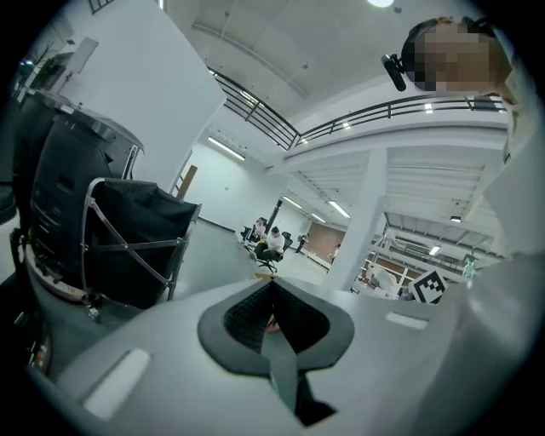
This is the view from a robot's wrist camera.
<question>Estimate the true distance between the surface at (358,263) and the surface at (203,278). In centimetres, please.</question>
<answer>168.5 centimetres</answer>
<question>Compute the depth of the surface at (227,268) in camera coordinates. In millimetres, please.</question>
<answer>1818 millimetres</answer>
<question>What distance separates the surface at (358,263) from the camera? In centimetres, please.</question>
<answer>111.6 centimetres</answer>
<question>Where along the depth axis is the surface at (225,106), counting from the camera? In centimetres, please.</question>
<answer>235.2 centimetres</answer>
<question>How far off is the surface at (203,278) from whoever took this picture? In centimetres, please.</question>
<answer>129.6 centimetres</answer>
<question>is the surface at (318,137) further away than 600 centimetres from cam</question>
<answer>no</answer>
